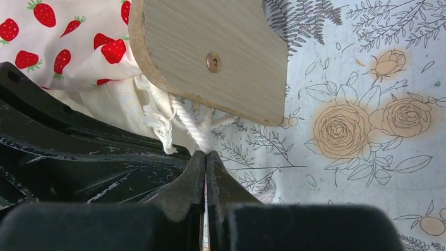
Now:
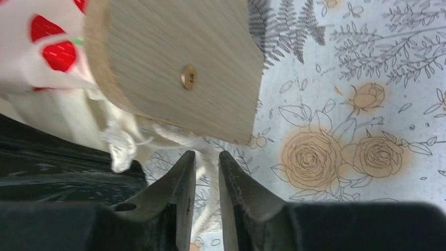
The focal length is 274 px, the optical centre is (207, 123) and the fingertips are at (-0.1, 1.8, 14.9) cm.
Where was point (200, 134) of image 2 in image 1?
[230, 112]
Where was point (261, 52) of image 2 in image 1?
[284, 42]
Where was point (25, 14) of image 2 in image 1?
[91, 33]
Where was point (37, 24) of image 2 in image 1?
[99, 39]
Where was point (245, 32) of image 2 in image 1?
[263, 24]
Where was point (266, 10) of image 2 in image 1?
[285, 5]
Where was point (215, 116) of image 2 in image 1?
[242, 95]
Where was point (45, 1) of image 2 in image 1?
[104, 24]
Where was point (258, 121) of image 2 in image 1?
[288, 103]
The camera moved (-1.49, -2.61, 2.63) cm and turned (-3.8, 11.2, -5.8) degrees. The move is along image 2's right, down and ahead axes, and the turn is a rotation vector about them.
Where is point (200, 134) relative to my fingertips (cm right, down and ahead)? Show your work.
In image 1: (230, 112)
Lens distortion: small
Corrected for the turn = (230, 112) rotated by (3.8, -11.2, 5.8) degrees = (178, 93)
Disparity in y = 93 - 134 = -41 px
Pixels from centre = 93 - 123 = -30 px
Depth = (focal length × move down - pixels from centre × move ahead) / disparity = (274 × (-2.61) - (-30) × 2.63) / (-41) = (-715.14 - (-78.9)) / (-41) = -636.24 / (-41) = 15.5 cm
Right of the camera = (x - centre x) × depth / focal length = (200 - 207) × 15.5 / 274 = -0.4 cm
Down from the camera = (y - centre y) × depth / focal length = (134 - 123) × 15.5 / 274 = 0.6 cm
Offset = (right, down, depth) - fingertips = (-0.4, 0.6, 15.5) - (-0.1, 1.8, 14.9) = (-0.3, -1.2, 0.6) cm
Between the fingers? maybe
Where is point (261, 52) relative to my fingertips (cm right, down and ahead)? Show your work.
In image 1: (284, 42)
Lens distortion: small
Corrected for the turn = (284, 42) rotated by (3.8, -11.2, 5.8) degrees = (238, 31)
Disparity in x = 238 - 261 = -23 px
Pixels from centre = 238 - 207 = 31 px
Depth = (focal length × move right - pixels from centre × move ahead) / disparity = (274 × (-1.49) - 31 × 2.63) / (-23) = (-408.26 - 81.53) / (-23) = -489.79 / (-23) = 21.3 cm
Right of the camera = (x - centre x) × depth / focal length = (261 - 207) × 21.3 / 274 = 4.2 cm
Down from the camera = (y - centre y) × depth / focal length = (52 - 123) × 21.3 / 274 = -5.5 cm
Offset = (right, down, depth) - fingertips = (4.2, -5.5, 21.3) - (-0.1, 1.8, 14.9) = (4.3, -7.3, 6.4) cm
Between the fingers? no
